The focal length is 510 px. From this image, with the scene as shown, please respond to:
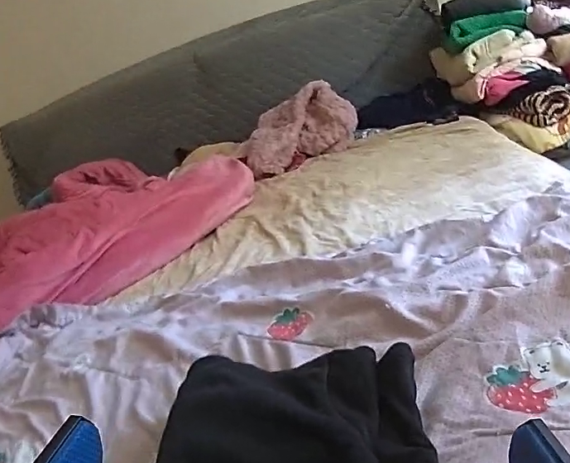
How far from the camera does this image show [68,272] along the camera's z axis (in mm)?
1033

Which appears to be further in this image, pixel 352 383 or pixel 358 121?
pixel 358 121

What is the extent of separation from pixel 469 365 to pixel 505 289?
12.5cm

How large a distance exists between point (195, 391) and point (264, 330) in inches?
7.66

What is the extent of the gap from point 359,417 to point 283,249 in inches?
23.88

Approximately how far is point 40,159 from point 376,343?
7.395 feet

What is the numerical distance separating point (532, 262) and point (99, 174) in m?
1.46

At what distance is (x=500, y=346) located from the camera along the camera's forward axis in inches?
16.26

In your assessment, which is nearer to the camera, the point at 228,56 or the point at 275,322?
the point at 275,322

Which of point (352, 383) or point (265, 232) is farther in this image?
point (265, 232)

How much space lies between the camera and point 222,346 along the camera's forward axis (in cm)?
59.3

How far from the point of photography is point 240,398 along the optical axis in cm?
37.6

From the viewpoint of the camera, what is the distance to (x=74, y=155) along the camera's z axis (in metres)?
2.27

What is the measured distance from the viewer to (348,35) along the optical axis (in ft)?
6.68

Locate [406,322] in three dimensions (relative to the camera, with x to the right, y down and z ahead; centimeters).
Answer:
(12.5, 9.2, 50.6)

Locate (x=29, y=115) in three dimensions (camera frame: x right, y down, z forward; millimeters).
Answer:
(-1297, -616, 2317)

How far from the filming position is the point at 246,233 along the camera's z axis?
3.700 feet

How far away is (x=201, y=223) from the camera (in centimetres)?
121.9

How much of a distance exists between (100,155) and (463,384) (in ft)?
7.14

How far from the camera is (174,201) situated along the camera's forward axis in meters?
1.24

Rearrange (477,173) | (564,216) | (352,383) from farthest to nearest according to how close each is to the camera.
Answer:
(477,173) > (564,216) > (352,383)

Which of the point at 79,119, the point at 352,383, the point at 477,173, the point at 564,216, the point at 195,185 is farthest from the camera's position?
the point at 79,119

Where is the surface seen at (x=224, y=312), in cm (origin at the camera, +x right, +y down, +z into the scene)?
(-8.1, 10.8, 67.3)
